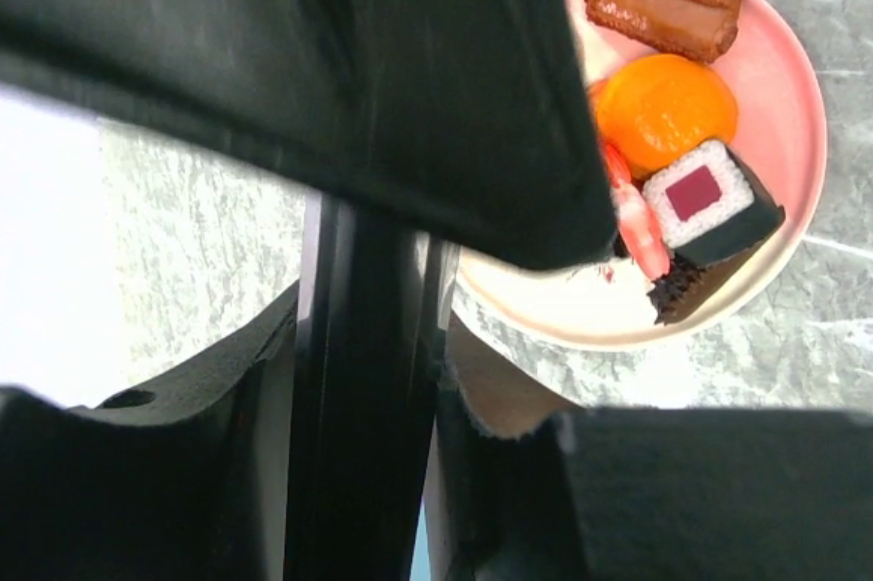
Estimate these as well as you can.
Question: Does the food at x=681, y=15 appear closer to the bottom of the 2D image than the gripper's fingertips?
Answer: No.

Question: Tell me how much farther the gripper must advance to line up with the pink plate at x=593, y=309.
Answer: 8.9 centimeters.

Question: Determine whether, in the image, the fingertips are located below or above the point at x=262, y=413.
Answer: Above.

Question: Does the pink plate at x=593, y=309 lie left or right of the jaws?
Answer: Right.

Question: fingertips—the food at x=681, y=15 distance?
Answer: 22.8 centimeters.

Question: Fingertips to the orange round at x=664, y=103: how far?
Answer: 19.0 centimeters.

